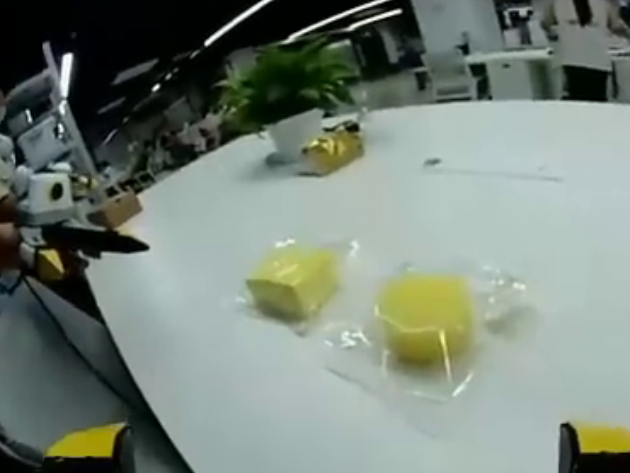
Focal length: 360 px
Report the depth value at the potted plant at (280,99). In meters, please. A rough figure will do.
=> Approximately 0.82 meters.
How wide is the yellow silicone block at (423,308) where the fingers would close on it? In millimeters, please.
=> Looks like 71 millimeters.
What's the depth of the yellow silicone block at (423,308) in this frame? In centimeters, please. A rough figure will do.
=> It's 27 centimeters away.
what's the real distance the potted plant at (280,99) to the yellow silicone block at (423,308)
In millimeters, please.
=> roughly 751 millimeters
